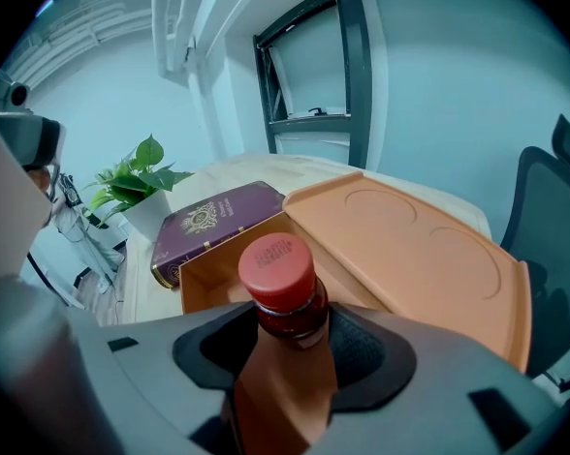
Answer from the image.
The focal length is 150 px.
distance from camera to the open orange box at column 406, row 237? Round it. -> 0.10 m
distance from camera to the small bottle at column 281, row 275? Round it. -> 0.07 m
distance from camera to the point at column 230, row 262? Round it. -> 0.16 m
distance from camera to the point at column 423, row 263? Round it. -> 0.08 m
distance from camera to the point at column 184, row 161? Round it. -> 1.62 m
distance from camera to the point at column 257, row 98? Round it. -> 1.06 m
